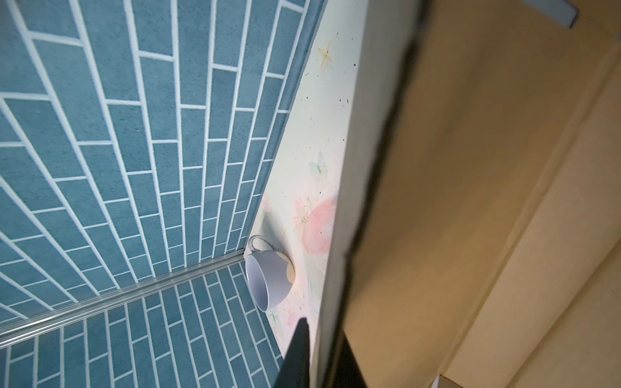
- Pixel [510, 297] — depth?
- Around 178 millimeters.
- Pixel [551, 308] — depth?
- Around 161 millimeters.
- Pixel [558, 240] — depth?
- Around 156 millimeters.
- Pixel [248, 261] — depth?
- Around 501 millimeters.
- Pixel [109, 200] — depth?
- Around 391 millimeters.
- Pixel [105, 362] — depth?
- Around 547 millimeters.
